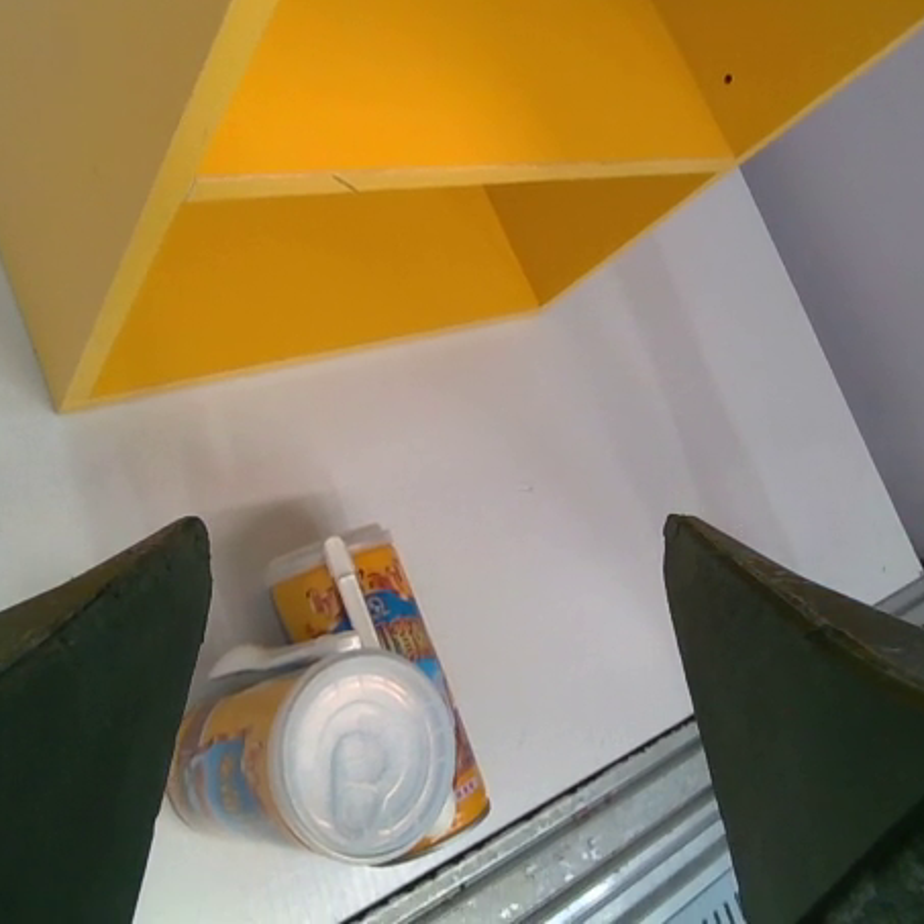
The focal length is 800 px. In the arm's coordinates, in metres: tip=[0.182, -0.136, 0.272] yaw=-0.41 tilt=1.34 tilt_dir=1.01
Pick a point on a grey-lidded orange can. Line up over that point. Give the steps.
Grey-lidded orange can: pixel (302, 586)
Going straight down, the gripper lands at: (130, 686)
Offset right in the picture ≈ 0.059 m
Offset up in the picture ≈ 0.042 m
Picture right, in the arm's axes = (cos(yaw), sin(yaw)) = (cos(-0.41), sin(-0.41)) = (0.917, -0.399)
Picture up, in the arm's axes = (-sin(yaw), cos(yaw)) = (0.399, 0.917)
Move = offset right · picture right + offset up · picture up = 0.059 · (0.917, -0.399) + 0.042 · (0.399, 0.917) = (0.071, 0.015) m
Target = tip + move = (0.182, -0.136) + (0.071, 0.015) = (0.253, -0.121) m
Distance to move = √(0.071² + 0.015²) = 0.073 m
Lined up already (within 0.02 m)? 0.073 ≥ 0.02, so no
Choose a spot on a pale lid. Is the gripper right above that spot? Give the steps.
Pale lid: pixel (362, 745)
Going straight down, the gripper lands at: (130, 686)
Offset right in the picture ≈ 0.049 m
Offset up in the picture ≈ -0.030 m
Picture right, in the arm's axes = (cos(yaw), sin(yaw)) = (cos(-0.41), sin(-0.41)) = (0.917, -0.399)
Picture up, in the arm's axes = (-sin(yaw), cos(yaw)) = (0.399, 0.917)
Move = offset right · picture right + offset up · picture up = 0.049 · (0.917, -0.399) + (-0.030) · (0.399, 0.917) = (0.033, -0.047) m
Target = tip + move = (0.182, -0.136) + (0.033, -0.047) = (0.215, -0.183) m
Distance to move = √(0.033² + (-0.047)²) = 0.057 m
Lined up (within 0.02 m)? 0.057 ≥ 0.02, so no
